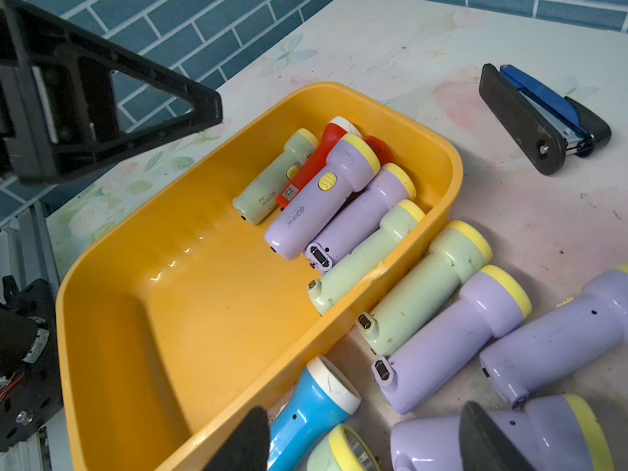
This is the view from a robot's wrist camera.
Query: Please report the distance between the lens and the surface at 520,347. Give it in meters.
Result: Roughly 0.20 m from the viewpoint.
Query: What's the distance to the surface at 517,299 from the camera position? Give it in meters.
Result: Estimated at 0.21 m.
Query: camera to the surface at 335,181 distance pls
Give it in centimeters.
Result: Roughly 29 cm.
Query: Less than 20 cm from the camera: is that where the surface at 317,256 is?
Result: Nope.
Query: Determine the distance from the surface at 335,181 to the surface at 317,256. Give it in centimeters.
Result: My estimate is 7 cm.
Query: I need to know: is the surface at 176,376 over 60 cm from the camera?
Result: Nope.
